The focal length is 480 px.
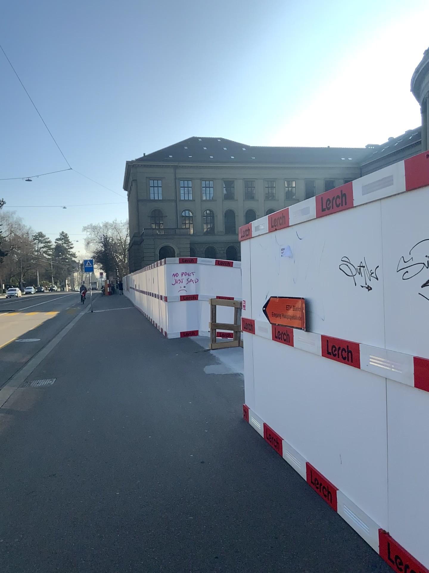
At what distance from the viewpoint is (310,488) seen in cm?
334

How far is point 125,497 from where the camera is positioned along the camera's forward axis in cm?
340

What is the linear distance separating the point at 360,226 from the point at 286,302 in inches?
49.4

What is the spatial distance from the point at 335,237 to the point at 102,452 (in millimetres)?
2800

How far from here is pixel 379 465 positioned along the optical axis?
2.58 m

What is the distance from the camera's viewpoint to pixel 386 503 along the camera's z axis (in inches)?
98.9

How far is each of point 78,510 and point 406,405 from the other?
2.28m

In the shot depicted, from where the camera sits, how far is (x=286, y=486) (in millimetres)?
3455

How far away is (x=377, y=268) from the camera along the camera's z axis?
2.58 m

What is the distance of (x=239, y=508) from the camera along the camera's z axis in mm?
3164

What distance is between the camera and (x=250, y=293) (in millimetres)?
4816

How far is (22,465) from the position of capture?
4035mm

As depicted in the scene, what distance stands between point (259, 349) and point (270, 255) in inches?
37.7

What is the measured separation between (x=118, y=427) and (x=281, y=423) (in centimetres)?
171

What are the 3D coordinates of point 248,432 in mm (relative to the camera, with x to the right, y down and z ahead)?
(339, 1490, 4672)

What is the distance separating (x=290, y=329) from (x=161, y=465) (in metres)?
1.55

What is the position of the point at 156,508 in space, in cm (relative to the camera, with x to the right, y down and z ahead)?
(-39, 154, 321)

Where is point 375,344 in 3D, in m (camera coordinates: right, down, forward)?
(0.89, 0.35, 2.62)
